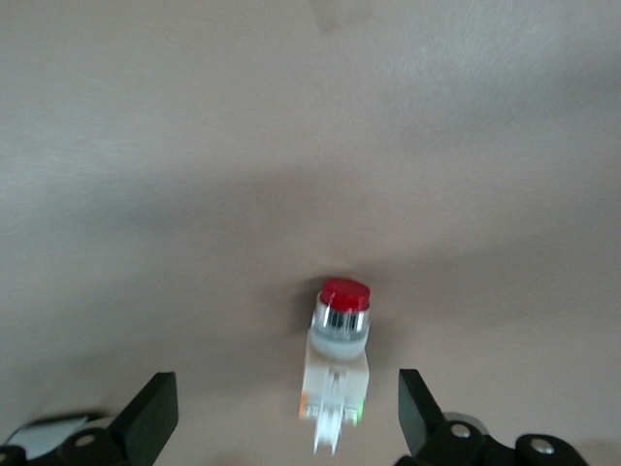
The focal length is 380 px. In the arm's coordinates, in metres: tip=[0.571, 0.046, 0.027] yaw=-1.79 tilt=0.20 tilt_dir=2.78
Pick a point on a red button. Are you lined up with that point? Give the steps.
Red button: pixel (338, 364)
Spot straight below the gripper: (296, 331)
Offset right in the image ≈ 0.021 m
Offset up in the image ≈ -0.003 m
Image right, in the arm's axes = (cos(yaw), sin(yaw)) = (cos(-1.79), sin(-1.79)) = (-0.217, -0.976)
Image up, in the arm's axes = (-sin(yaw), cos(yaw)) = (0.976, -0.217)
Move = offset right * image right + offset up * image up = 0.021 * (-0.217, -0.976) + (-0.003) * (0.976, -0.217) = (-0.007, -0.020) m
New position = tip + move = (0.571, 0.046) + (-0.007, -0.020) = (0.564, 0.026) m
Length of the move = sqrt((-0.007)^2 + (-0.020)^2) = 0.021 m
Lined up (within 0.02 m)? 0.021 >= 0.02, so no
